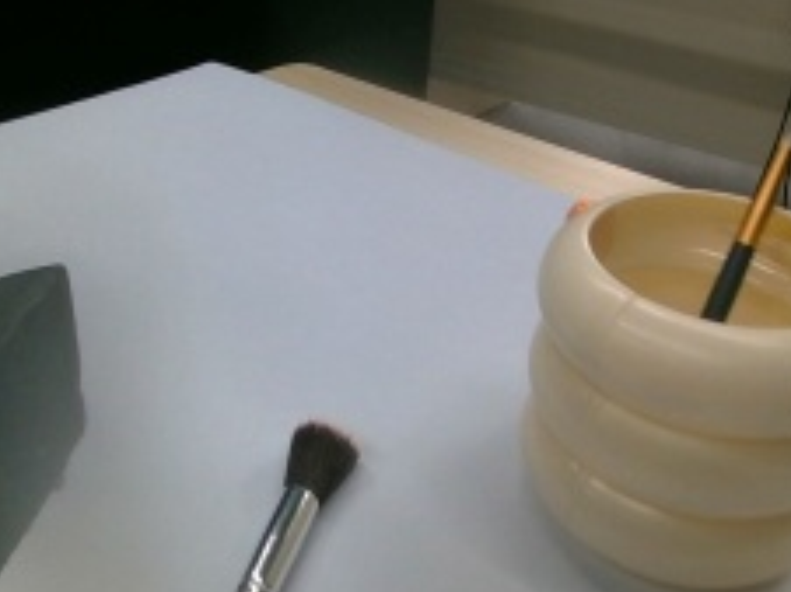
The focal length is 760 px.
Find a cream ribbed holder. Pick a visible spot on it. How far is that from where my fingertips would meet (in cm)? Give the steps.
Where the fingertips would meet: pixel (437, 284), depth ≈ 11.2 cm
Cream ribbed holder: pixel (684, 478), depth ≈ 21.4 cm
Ahead = object depth − fingertip depth = 21.4 − 11.2 = 10.2 cm
Right of the fingertips ≈ 7.8 cm
Down from the fingertips ≈ 6.1 cm
Total distance = √(ahead² + right² + down²) = √(10.2² + 7.8² + 6.1²) = 14.2 cm
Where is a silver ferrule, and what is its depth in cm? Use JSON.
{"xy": [292, 516], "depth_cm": 25.3}
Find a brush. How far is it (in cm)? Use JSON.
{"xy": [323, 453], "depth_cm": 27.2}
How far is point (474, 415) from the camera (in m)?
0.309
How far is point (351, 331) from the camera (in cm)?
35.6
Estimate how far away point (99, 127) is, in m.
0.567
